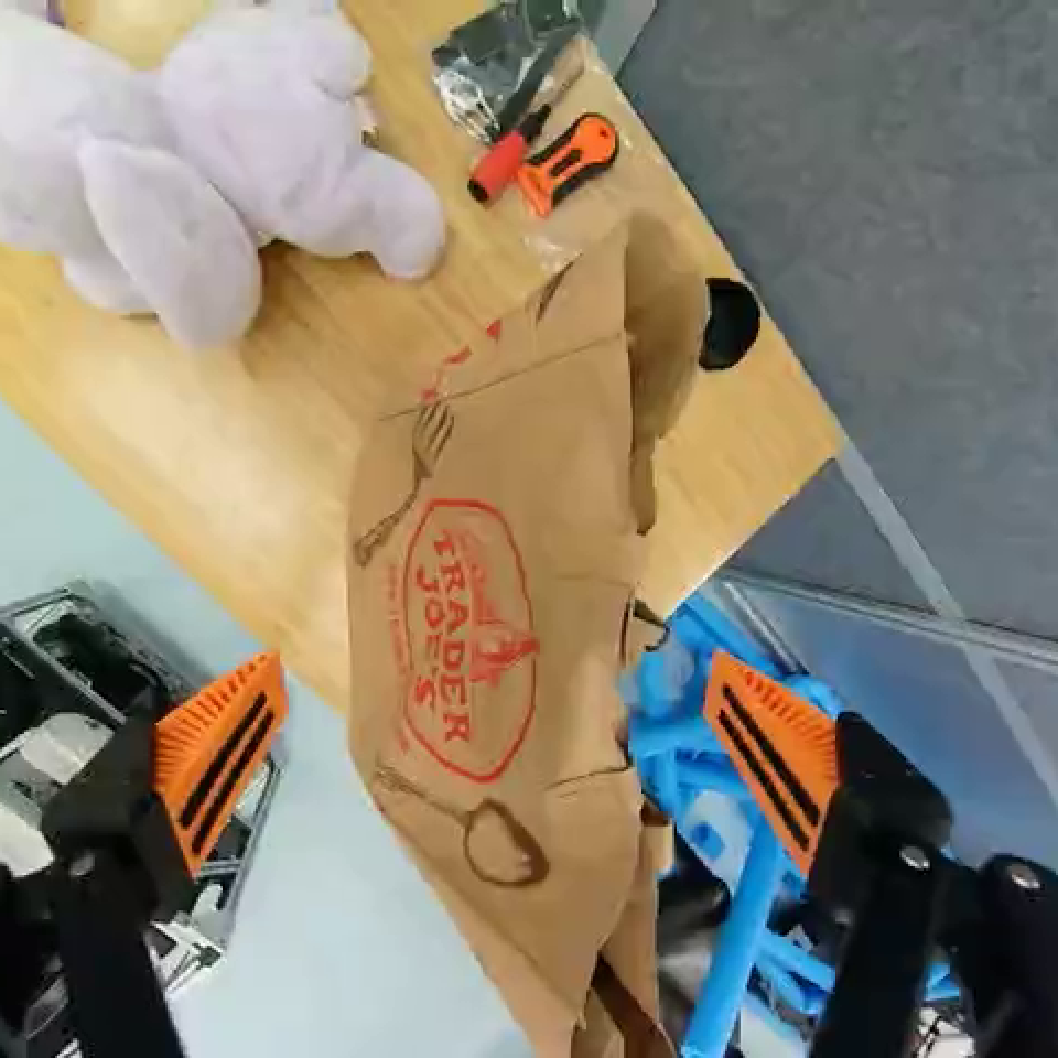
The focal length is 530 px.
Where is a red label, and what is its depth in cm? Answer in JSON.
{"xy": [466, 607], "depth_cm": 35.3}
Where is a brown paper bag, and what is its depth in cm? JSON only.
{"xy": [505, 486], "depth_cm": 27.9}
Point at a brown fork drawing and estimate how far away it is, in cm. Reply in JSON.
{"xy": [435, 419], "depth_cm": 30.0}
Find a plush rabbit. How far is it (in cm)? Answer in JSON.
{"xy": [153, 177], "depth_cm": 28.5}
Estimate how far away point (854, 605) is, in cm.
91.3
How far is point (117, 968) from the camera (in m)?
0.084
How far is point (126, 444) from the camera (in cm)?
43.8
